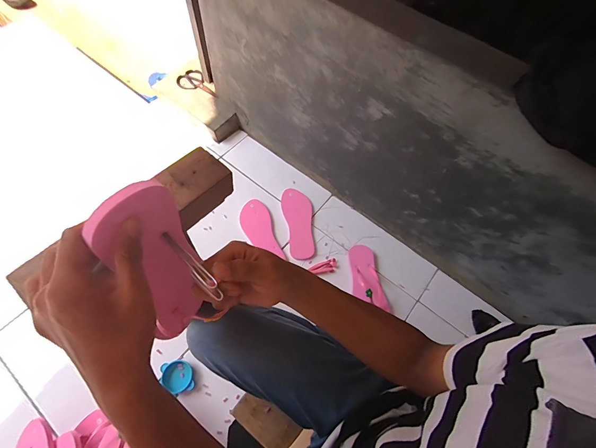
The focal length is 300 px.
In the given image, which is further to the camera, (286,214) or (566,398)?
(286,214)

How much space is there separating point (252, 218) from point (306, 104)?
360 mm

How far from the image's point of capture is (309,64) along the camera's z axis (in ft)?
2.328

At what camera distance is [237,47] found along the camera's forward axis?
0.828 meters

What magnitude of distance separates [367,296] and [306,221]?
0.957ft

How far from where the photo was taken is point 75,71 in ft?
4.385

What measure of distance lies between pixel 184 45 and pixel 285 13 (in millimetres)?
908

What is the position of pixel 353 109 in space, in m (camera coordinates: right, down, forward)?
(0.133, -0.273, 0.709)

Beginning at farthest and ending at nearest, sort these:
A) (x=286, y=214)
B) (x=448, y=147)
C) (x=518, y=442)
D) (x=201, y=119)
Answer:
(x=201, y=119) > (x=286, y=214) > (x=448, y=147) > (x=518, y=442)

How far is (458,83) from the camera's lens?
525 millimetres

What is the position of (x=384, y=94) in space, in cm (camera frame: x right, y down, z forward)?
(18.1, -27.1, 62.7)

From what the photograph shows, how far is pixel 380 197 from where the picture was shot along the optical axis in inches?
33.36

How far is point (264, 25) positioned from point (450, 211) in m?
0.628

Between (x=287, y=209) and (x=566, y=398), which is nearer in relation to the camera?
(x=566, y=398)

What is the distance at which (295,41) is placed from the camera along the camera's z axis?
0.693m

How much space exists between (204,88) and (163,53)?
20.07 inches

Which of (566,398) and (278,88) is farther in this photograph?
(278,88)

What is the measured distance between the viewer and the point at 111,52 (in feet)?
4.726

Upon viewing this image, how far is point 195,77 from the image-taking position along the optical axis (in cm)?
110.5

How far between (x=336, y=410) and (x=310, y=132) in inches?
26.94

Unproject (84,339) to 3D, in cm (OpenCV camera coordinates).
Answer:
(-15.3, 8.3, 21.4)

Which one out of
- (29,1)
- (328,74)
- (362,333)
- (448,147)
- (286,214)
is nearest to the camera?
(362,333)

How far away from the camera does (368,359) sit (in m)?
0.403
